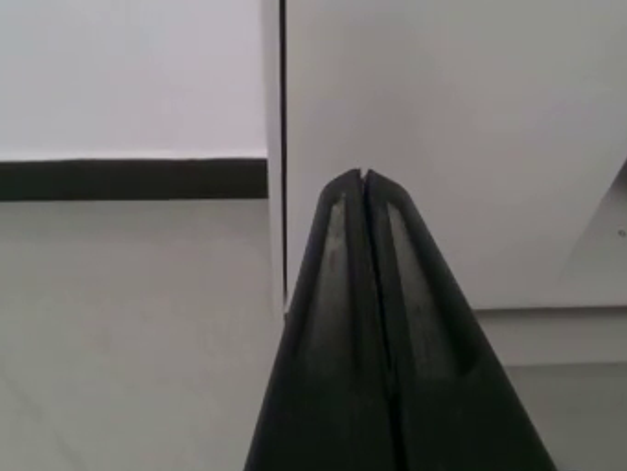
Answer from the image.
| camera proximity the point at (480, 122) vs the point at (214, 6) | the point at (480, 122) |
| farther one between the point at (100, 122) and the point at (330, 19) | the point at (100, 122) |
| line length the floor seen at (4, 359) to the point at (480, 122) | 47.4 cm |
